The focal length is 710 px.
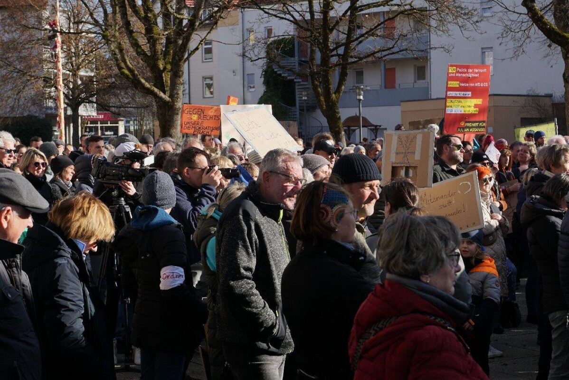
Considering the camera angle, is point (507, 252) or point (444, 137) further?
point (507, 252)

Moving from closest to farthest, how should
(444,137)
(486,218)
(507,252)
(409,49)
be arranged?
(486,218) < (444,137) < (507,252) < (409,49)

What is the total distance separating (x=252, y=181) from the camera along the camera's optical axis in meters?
4.21

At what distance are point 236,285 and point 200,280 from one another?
2450mm

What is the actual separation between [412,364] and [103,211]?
2.35 metres

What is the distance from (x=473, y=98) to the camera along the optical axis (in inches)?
594

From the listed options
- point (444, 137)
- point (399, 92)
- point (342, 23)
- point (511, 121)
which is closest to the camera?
point (444, 137)

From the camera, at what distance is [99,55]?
123ft

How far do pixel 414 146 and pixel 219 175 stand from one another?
1749mm

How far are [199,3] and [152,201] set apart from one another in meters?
12.8

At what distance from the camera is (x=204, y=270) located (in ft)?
14.9

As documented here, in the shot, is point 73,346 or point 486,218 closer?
point 73,346

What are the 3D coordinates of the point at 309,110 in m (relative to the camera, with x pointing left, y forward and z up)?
(-1.89, 52.97, 5.88)

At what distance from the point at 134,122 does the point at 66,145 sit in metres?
37.5

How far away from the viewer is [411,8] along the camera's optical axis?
18984 millimetres

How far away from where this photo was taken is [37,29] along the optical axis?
20453 millimetres

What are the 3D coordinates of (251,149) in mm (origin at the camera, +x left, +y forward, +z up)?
(604, 12844, 732)

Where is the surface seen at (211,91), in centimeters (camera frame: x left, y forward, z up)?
(618, 5997, 829)

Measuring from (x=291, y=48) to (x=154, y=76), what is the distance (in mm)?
35189

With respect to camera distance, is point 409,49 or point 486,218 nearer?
point 486,218

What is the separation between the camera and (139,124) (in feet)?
167

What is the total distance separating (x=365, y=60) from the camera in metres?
25.4

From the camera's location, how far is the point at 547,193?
19.7 ft
